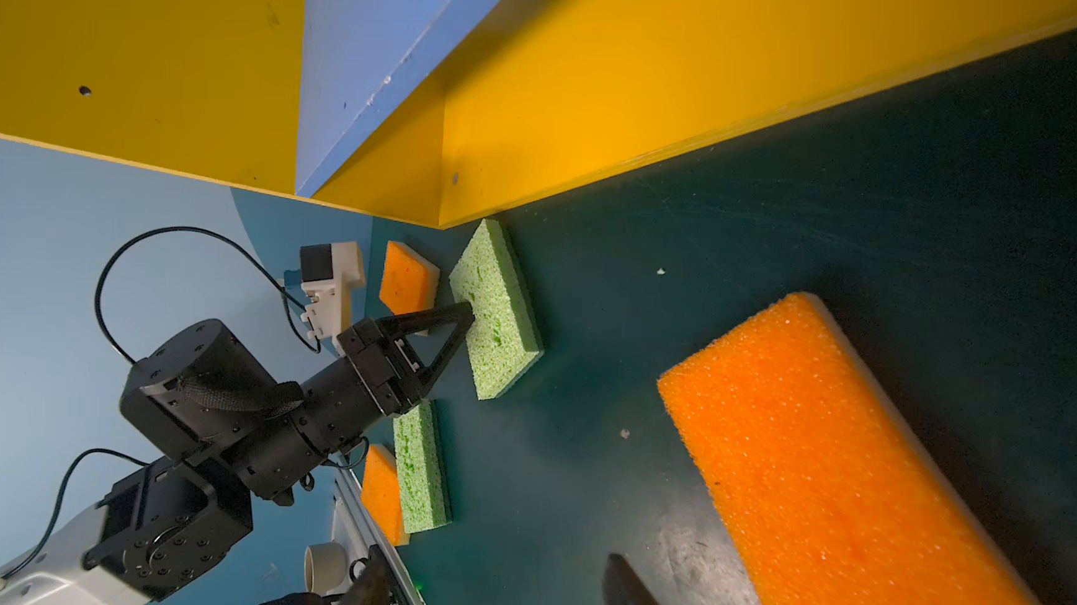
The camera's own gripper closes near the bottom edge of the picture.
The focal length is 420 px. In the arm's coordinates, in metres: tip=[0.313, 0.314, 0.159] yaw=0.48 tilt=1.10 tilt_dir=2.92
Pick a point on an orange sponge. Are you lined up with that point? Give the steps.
Orange sponge: at (894, 597)
Where the gripper would land, going straight down: (749, 502)
Offset right in the picture ≈ 0.039 m
Offset up in the picture ≈ -0.020 m
Picture right, in the arm's axes = (cos(yaw), sin(yaw)) = (cos(0.48), sin(0.48)) = (0.887, 0.462)
Picture up, in the arm's axes = (-sin(yaw), cos(yaw)) = (-0.462, 0.887)
Move = offset right × picture right + offset up × picture up = 0.039 × (0.887, 0.462) + (-0.020) × (-0.462, 0.887) = (0.044, 0.000) m
Goal = tip + move = (0.313, 0.314) + (0.044, 0.000) = (0.357, 0.314) m
Distance to move = √(0.044² + 0.000²) = 0.044 m
Lined up (within 0.02 m)? 0.044 ≥ 0.02, so no
